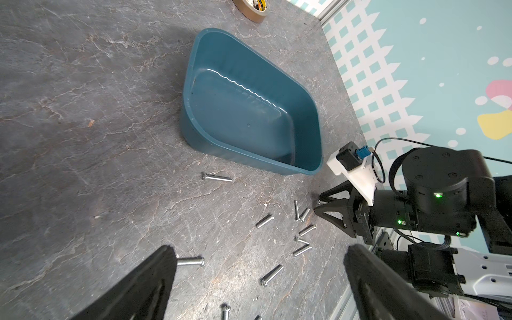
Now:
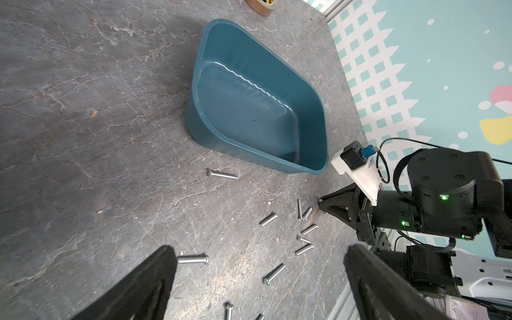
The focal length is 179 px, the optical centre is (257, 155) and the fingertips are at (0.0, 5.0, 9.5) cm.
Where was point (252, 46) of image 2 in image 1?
[244, 52]
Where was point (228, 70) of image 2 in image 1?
[222, 76]
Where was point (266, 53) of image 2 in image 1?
[258, 59]
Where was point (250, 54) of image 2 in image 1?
[242, 60]
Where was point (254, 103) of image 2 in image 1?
[248, 107]
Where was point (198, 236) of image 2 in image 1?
[194, 239]
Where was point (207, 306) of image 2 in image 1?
[204, 308]
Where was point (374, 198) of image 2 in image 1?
[370, 197]
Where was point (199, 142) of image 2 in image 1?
[193, 147]
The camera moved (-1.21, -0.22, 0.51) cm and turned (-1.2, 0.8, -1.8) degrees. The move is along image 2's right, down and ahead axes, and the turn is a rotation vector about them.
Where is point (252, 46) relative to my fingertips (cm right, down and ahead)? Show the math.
Same point in image 1: (244, 52)
Lens distortion: small
With the camera's turn undone = (244, 52) rotated by (1.2, -0.8, 1.8) degrees = (245, 46)
Parallax in x = 245 − 252 = -7 px, too small to triangulate
Estimated depth ≈ 25.9 cm
Right of the camera ≈ -0.7 cm
Down from the camera ≈ -14.8 cm
From the fingertips = (right, down, depth) − fingertips = (-0.7, -14.8, 25.9) − (0.0, 5.0, 9.5) = (-0.7, -19.8, 16.4) cm
Between the fingers? no
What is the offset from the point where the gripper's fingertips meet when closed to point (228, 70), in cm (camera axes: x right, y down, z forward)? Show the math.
Same point in image 1: (222, 76)
Lens distortion: small
With the camera's turn undone = (222, 76) rotated by (1.2, -0.8, 1.8) degrees = (222, 70)
Parallax in x = 222 − 228 = -6 px, too small to triangulate
Estimated depth ≈ 29.0 cm
Right of the camera ≈ -4.7 cm
Down from the camera ≈ -12.9 cm
From the fingertips = (right, down, depth) − fingertips = (-4.7, -12.9, 29.0) − (0.0, 5.0, 9.5) = (-4.7, -17.9, 19.5) cm
Between the fingers? no
